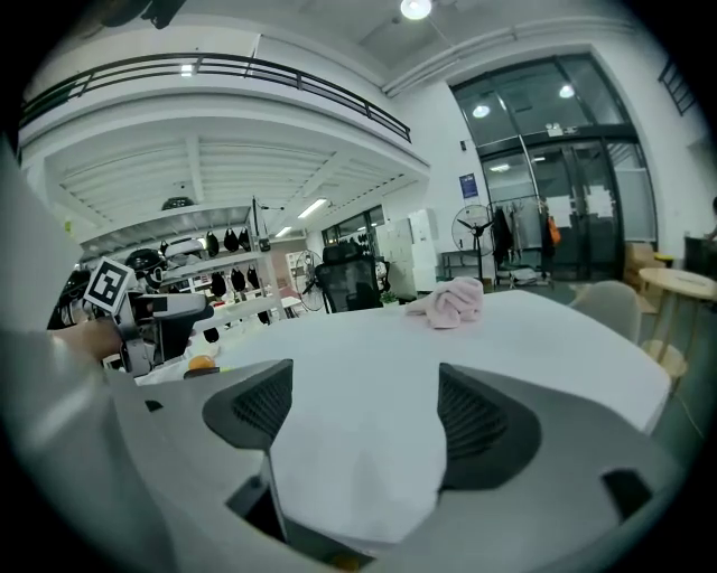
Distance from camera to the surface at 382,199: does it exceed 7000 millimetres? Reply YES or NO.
NO
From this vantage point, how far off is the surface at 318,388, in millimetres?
311 millimetres
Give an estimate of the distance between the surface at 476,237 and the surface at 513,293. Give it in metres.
2.127 metres
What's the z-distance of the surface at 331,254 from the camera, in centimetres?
140.2 centimetres
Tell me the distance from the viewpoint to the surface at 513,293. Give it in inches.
21.0 inches
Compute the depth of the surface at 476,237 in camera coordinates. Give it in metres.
2.181 metres
